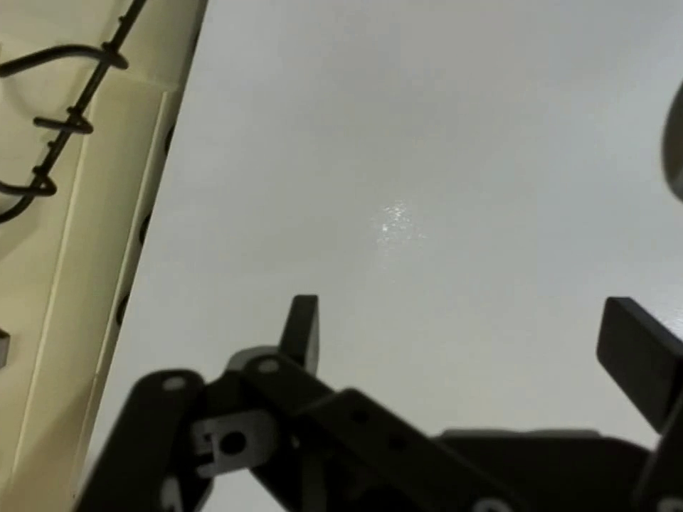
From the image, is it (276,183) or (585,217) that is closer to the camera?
(585,217)

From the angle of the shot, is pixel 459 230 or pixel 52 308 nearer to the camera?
pixel 459 230

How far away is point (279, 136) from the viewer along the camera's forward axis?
0.44 m

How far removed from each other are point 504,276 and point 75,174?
0.38 m

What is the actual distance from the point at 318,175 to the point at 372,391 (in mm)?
187

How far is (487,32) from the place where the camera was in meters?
0.37

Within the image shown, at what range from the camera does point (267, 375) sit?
111 mm

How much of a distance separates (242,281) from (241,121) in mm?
142

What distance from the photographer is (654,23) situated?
327 mm

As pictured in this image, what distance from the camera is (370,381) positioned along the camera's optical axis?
438 mm

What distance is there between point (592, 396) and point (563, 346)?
40mm

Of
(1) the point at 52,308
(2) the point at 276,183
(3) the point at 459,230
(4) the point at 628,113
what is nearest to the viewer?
(4) the point at 628,113

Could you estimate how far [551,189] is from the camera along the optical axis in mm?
363

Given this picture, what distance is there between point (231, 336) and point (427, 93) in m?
0.28

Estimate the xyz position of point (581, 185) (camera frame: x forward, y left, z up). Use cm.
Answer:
(35.5, -16.6, 4.8)

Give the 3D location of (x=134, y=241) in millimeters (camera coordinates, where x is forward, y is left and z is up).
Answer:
(561, 219, 15)

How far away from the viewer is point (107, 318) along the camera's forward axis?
59.2 cm

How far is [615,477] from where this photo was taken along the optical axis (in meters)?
0.08

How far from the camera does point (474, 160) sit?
382mm

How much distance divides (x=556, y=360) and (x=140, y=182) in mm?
420

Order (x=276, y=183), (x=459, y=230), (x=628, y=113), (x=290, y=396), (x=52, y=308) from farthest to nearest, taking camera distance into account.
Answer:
(x=52, y=308) > (x=276, y=183) > (x=459, y=230) > (x=628, y=113) > (x=290, y=396)

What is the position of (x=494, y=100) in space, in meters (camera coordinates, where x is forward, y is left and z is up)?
(0.371, -0.110, 0.111)
